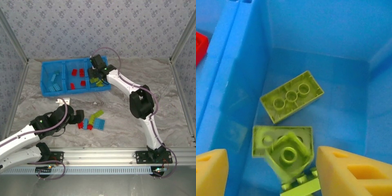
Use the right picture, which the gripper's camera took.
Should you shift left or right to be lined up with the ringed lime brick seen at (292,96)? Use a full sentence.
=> With respect to the fingers, the ringed lime brick seen at (292,96) is located on the right.
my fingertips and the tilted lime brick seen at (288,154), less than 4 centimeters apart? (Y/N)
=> N
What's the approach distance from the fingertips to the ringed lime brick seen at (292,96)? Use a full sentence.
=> The approach depth from the fingertips to the ringed lime brick seen at (292,96) is about 11.4 centimeters.
